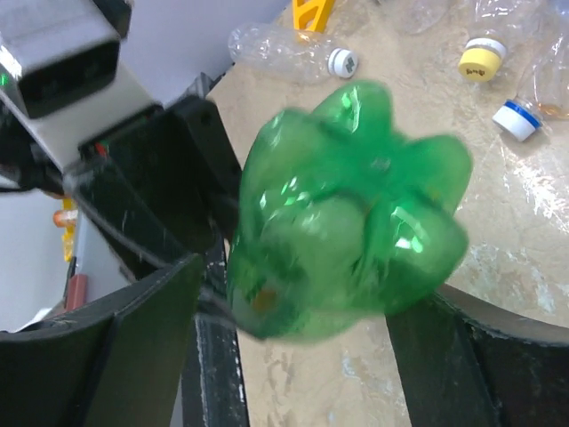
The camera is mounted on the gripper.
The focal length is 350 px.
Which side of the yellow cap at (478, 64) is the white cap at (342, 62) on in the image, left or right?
left
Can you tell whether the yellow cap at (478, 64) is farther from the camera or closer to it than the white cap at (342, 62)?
closer
